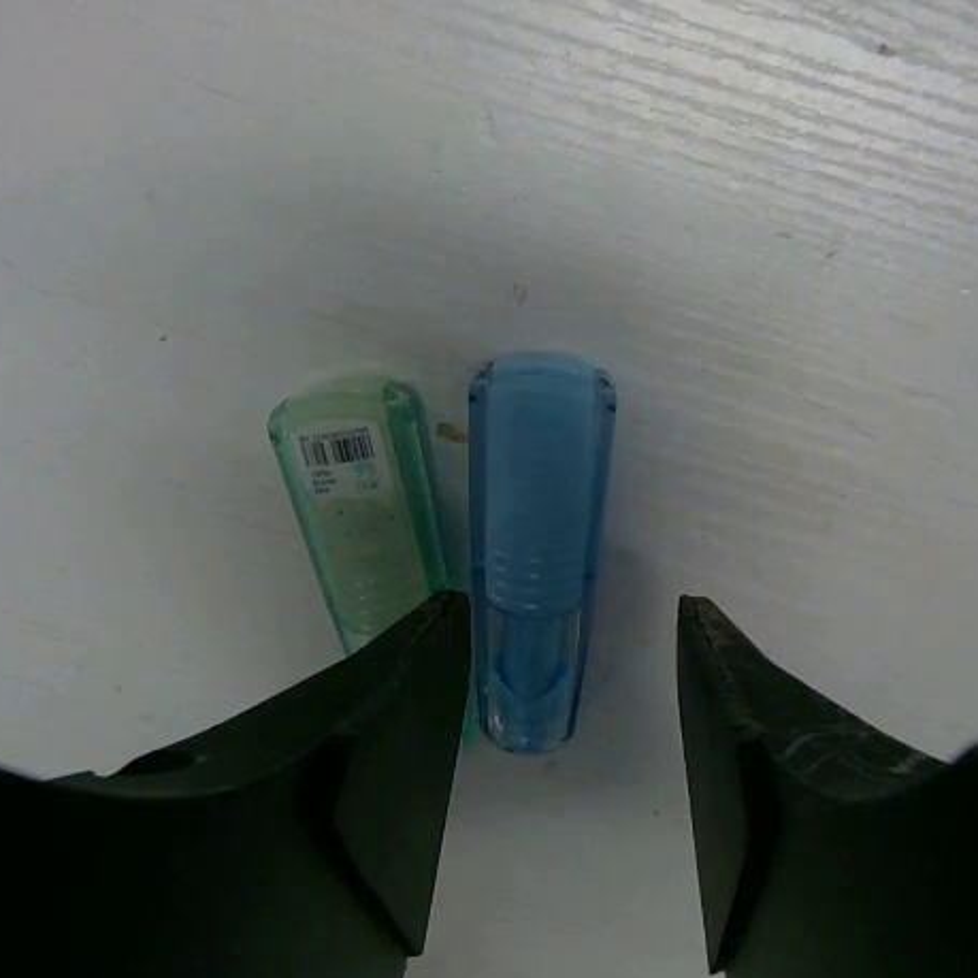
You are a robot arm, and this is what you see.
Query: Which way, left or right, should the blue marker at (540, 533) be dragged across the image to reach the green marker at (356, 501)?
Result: Left.
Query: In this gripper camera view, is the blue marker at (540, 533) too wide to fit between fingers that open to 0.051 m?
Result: No.
